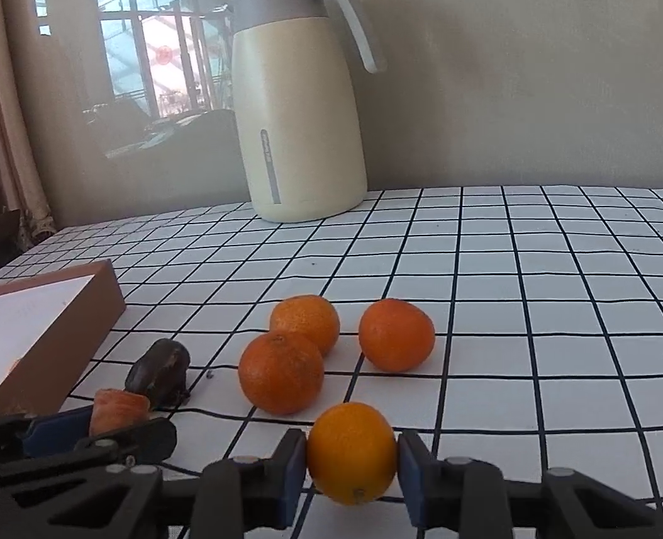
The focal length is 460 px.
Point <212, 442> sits 21.1cm from the camera.
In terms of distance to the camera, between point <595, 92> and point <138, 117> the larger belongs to point <138, 117>.
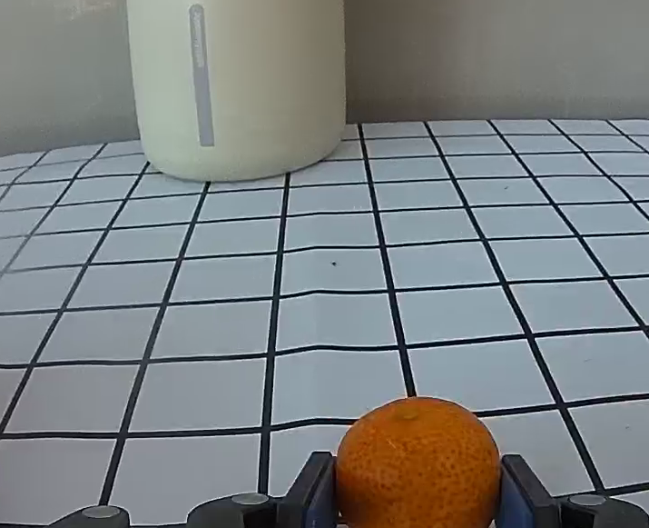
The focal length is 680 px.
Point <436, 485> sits 12.7cm from the camera.
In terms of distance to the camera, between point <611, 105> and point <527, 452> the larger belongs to point <611, 105>.
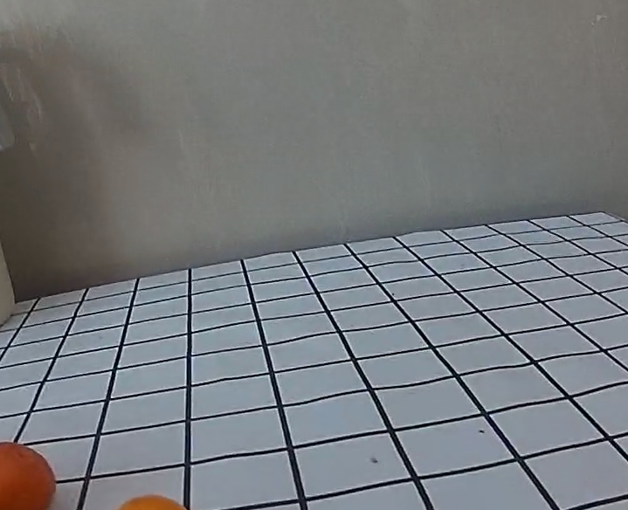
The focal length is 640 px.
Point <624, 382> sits 30.8cm from the camera.
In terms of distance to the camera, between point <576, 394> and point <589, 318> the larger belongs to point <589, 318>.
